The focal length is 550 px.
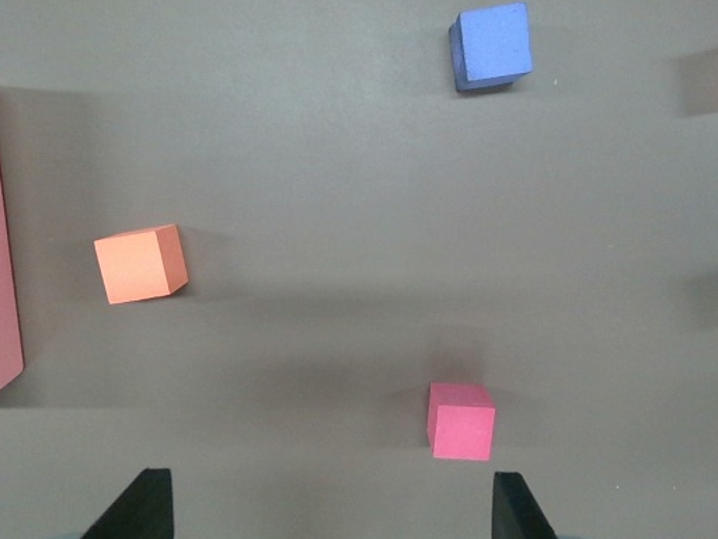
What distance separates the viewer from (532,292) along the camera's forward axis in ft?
1.903

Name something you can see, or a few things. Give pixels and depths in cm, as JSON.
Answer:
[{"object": "small red foam cube", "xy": [460, 421], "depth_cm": 54.1}, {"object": "small orange foam cube", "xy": [140, 264], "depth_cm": 51.1}]

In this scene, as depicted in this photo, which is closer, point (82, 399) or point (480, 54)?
point (480, 54)

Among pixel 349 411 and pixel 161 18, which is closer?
pixel 161 18

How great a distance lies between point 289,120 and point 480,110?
7.54 inches

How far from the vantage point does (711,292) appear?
1.904ft

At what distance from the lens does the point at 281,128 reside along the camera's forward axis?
1.800 feet

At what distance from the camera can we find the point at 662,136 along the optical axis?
550mm

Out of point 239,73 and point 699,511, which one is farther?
point 699,511

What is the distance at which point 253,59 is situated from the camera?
1.759 ft

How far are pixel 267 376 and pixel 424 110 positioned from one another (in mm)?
327

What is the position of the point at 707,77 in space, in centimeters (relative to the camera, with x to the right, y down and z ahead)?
(35.1, -19.3, 53.9)

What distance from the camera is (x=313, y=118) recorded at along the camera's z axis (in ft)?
1.794

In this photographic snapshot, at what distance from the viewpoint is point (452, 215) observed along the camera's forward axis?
0.565 metres

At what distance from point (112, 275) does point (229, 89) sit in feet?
0.698

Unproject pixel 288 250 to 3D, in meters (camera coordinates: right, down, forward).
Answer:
(-0.074, -0.020, 0.571)

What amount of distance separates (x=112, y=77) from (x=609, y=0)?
0.493 meters

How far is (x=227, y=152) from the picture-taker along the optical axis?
553mm
